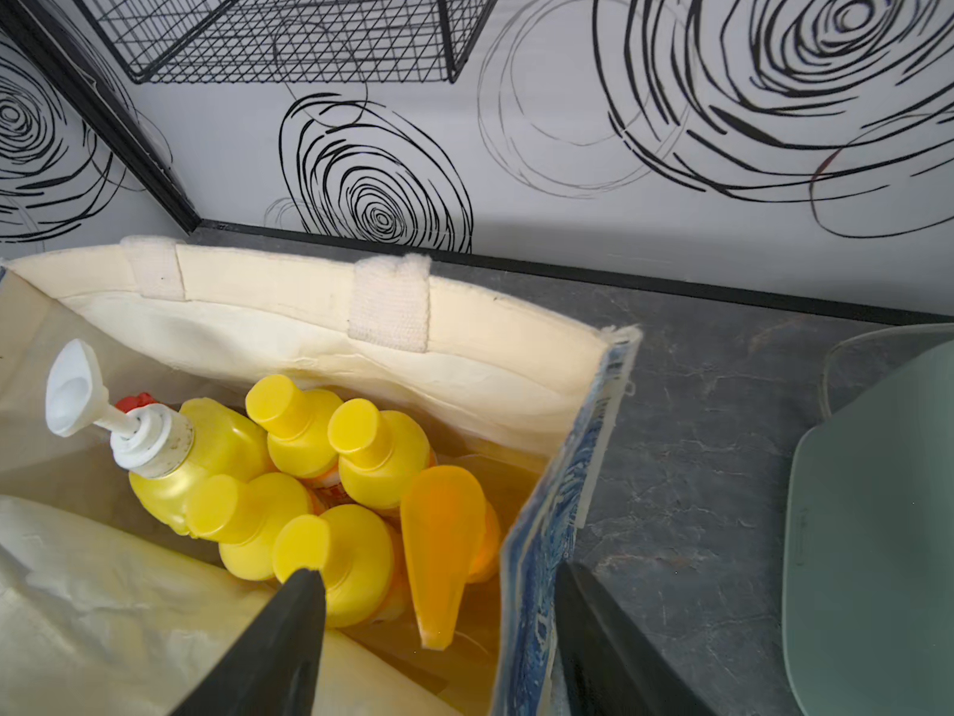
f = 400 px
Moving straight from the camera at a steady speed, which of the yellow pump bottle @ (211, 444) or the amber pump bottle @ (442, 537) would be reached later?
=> The yellow pump bottle
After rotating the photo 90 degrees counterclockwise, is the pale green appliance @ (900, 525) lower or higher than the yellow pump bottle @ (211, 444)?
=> Higher
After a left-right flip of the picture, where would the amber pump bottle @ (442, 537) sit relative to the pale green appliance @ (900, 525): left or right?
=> Right
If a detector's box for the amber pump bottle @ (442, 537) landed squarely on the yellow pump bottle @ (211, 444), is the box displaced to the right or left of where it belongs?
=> Left
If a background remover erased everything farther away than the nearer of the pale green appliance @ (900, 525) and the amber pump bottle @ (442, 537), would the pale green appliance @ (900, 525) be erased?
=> Yes
